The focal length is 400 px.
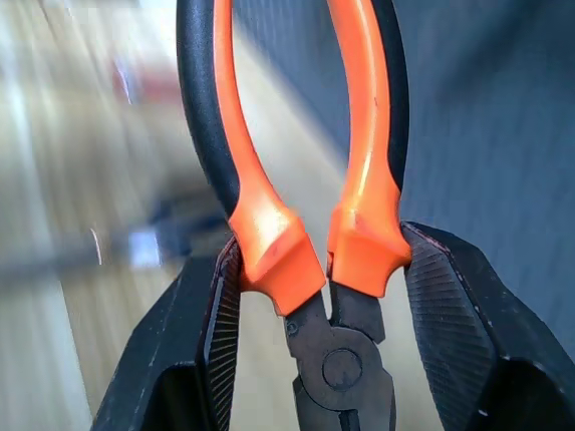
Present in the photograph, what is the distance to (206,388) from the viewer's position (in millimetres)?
62

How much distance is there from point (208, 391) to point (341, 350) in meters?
0.036

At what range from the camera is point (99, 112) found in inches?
12.99

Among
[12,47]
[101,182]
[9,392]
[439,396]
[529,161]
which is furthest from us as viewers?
[12,47]

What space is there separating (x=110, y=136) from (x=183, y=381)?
300 mm

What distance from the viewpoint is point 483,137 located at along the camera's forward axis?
256mm

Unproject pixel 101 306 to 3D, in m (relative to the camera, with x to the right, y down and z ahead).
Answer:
(-0.108, 0.053, 0.227)

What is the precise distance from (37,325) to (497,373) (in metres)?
0.231

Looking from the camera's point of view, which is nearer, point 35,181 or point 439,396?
point 439,396

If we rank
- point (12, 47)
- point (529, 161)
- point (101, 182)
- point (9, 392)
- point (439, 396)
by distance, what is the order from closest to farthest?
point (439, 396), point (9, 392), point (529, 161), point (101, 182), point (12, 47)

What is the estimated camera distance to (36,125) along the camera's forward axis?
0.998 ft

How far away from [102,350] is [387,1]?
213mm

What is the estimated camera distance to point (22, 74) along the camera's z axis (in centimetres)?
33.6

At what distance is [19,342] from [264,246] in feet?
0.624

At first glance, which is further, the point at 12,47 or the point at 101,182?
the point at 12,47

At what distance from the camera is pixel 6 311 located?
21.3 centimetres

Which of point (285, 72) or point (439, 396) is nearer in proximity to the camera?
point (439, 396)

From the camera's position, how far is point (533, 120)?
0.230 metres

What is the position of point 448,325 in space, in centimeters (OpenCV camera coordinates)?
(3.1, 2.1, 7.5)

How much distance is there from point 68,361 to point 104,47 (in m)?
0.317

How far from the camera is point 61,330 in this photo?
21.4 centimetres

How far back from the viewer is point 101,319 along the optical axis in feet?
0.731

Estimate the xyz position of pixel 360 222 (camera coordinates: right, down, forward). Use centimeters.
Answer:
(1.7, 0.1, 9.1)
